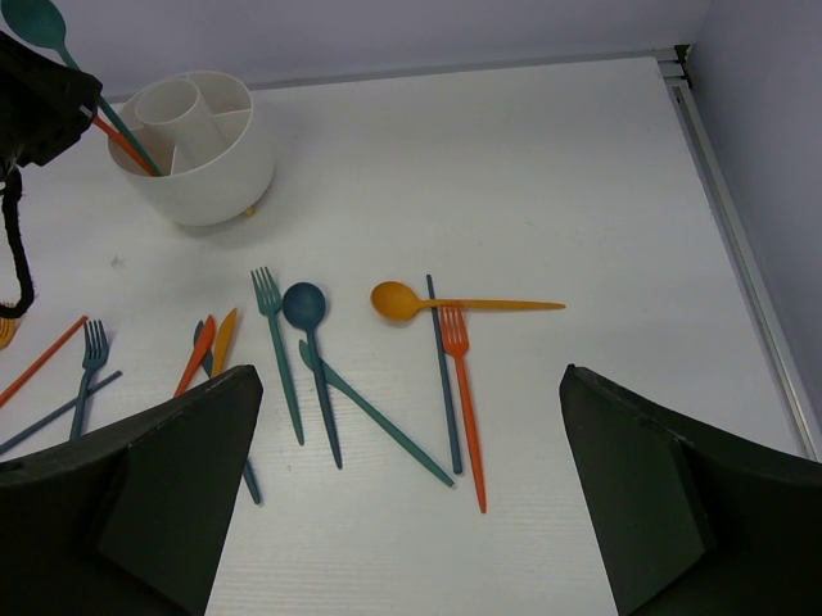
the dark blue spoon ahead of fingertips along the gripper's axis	9.1 inches
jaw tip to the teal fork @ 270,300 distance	14.5 inches
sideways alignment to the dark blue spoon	3.8 inches left
